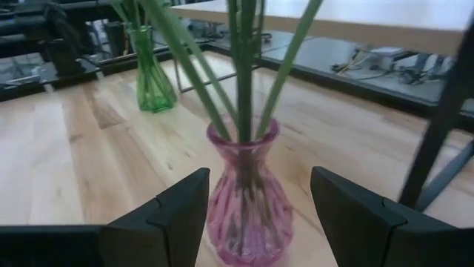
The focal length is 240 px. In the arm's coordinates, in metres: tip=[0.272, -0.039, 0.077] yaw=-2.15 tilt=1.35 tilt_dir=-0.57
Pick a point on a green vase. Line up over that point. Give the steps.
Green vase: pixel (155, 92)
Going straight down, the gripper lands at: (261, 246)
Gap right in the picture ≈ -0.151 m
Gap up in the picture ≈ 0.290 m
Picture right, in the arm's axes = (cos(yaw), sin(yaw)) = (cos(-2.15), sin(-2.15)) = (-0.547, -0.837)
Picture up, in the arm's axes = (-sin(yaw), cos(yaw)) = (0.837, -0.547)
Move = gap right · picture right + gap up · picture up = -0.151 · (-0.547, -0.837) + 0.290 · (0.837, -0.547) = (0.325, -0.032) m
Goal = tip + move = (0.272, -0.039) + (0.325, -0.032) = (0.597, -0.071) m
Length of the move = √(0.325² + (-0.032)²) = 0.327 m
Already lined up (within 0.02 m)? 0.327 ≥ 0.02, so no
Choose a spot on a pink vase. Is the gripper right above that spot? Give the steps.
Pink vase: pixel (249, 210)
Going straight down, the gripper lands at: (261, 246)
Gap right in the picture ≈ -0.005 m
Gap up in the picture ≈ 0.010 m
Picture right, in the arm's axes = (cos(yaw), sin(yaw)) = (cos(-2.15), sin(-2.15)) = (-0.547, -0.837)
Picture up, in the arm's axes = (-sin(yaw), cos(yaw)) = (0.837, -0.547)
Move = gap right · picture right + gap up · picture up = -0.005 · (-0.547, -0.837) + 0.010 · (0.837, -0.547) = (0.011, -0.001) m
Goal = tip + move = (0.272, -0.039) + (0.011, -0.001) = (0.283, -0.040) m
Length of the move = √(0.011² + (-0.001)²) = 0.011 m
Lined up (within 0.02 m)? 0.011 < 0.02, so yes
